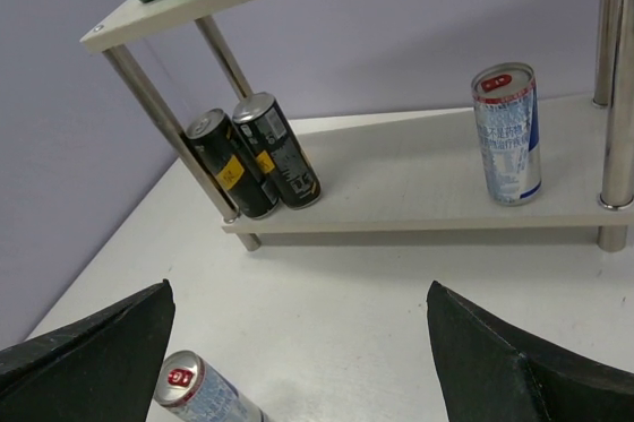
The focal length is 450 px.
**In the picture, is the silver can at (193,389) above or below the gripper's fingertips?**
below

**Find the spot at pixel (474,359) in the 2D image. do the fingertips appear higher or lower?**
higher

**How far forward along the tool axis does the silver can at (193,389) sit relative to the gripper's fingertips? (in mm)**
approx. 63 mm

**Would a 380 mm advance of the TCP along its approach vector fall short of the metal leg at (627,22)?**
no

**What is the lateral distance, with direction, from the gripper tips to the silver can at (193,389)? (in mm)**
99 mm to the left

